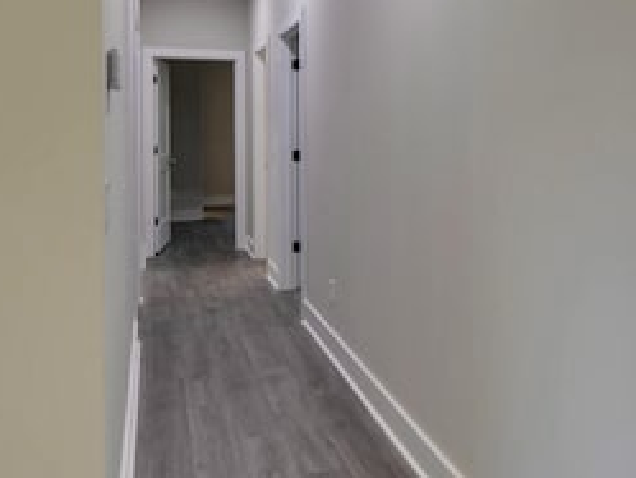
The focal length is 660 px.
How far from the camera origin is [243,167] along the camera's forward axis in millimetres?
7373

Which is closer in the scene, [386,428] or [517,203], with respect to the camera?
[517,203]

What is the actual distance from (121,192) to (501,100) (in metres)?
1.50

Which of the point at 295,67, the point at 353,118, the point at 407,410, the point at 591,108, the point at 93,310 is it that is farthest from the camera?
the point at 295,67

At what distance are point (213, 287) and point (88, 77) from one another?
4391 millimetres

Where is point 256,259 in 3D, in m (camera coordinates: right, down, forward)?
(-0.53, 0.16, 7.01)

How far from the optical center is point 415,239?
269cm

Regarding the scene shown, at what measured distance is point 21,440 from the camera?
177 centimetres

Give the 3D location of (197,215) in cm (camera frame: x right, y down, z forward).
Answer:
(-163, -41, 1045)

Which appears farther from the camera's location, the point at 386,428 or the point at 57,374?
the point at 386,428

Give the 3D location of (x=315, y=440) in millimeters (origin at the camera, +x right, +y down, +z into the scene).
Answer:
(32, 837, 3083)

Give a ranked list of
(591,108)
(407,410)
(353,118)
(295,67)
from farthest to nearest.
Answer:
(295,67)
(353,118)
(407,410)
(591,108)

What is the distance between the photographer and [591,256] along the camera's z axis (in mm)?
1521

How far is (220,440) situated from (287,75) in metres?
2.99

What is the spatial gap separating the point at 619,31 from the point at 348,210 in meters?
2.35

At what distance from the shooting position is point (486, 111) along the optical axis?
6.64 ft

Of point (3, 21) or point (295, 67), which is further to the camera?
point (295, 67)

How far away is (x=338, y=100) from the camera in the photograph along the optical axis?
12.0ft

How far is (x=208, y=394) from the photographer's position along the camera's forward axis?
12.1 feet

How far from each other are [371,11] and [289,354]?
83.6 inches

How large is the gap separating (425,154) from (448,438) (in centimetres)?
103

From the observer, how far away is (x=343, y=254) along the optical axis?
3753 millimetres

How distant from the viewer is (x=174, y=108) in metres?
10.3
